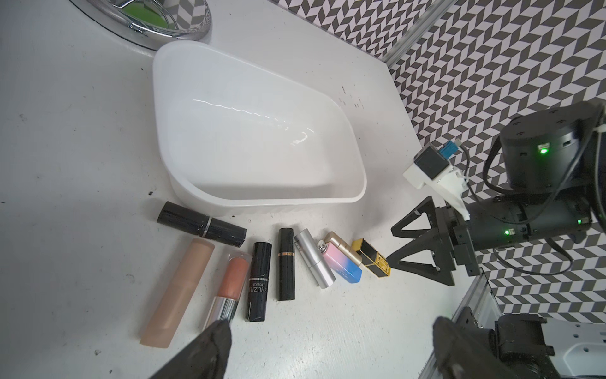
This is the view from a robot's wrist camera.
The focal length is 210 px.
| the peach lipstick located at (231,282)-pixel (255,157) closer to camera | The peach lipstick located at (231,282). |
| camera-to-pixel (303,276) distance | 0.284m. |
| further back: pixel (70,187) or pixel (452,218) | Pixel (452,218). |
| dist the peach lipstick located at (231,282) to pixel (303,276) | 0.099m. |
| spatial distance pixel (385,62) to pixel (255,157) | 0.703m. |
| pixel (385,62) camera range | 0.759m. |
